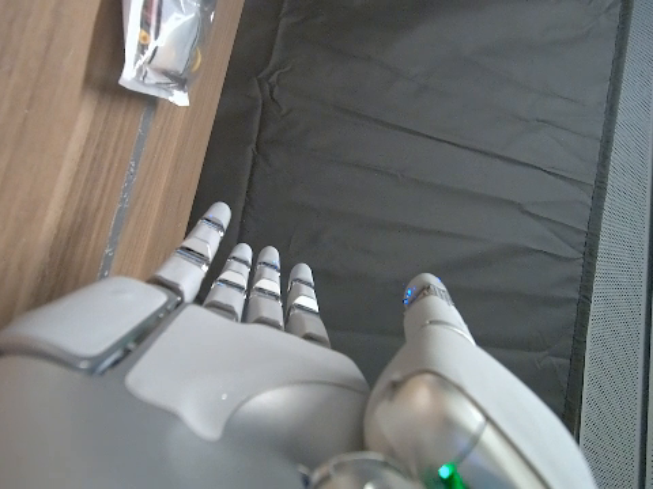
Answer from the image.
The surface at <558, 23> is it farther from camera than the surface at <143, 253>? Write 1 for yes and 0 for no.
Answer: 1
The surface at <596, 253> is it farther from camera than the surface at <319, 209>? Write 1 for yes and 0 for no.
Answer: 1
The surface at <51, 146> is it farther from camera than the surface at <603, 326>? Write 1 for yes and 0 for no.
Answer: 0
